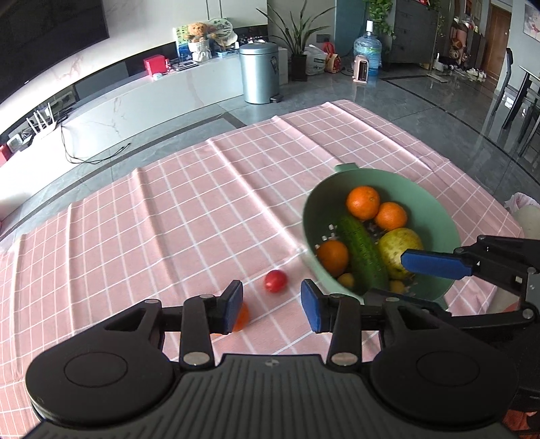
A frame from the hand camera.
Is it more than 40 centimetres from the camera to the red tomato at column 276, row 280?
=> No.
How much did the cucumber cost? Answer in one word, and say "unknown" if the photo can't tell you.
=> Unknown
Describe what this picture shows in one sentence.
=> A black gripper with blue-tipped fingers is over a table with a pink and white checked cloth, where a green bowl of fruit and vegetables sits near a small red round item, with a white counter and a bin in the background.
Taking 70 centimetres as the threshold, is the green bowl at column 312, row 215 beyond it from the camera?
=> No.
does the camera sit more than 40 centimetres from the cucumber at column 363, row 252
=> No.
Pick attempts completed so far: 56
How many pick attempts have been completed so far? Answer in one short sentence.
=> So far, 56 pick attempts have been completed.
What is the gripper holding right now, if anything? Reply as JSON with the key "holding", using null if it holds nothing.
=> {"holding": null}
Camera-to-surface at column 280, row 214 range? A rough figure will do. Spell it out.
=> Thirty-seven centimetres.
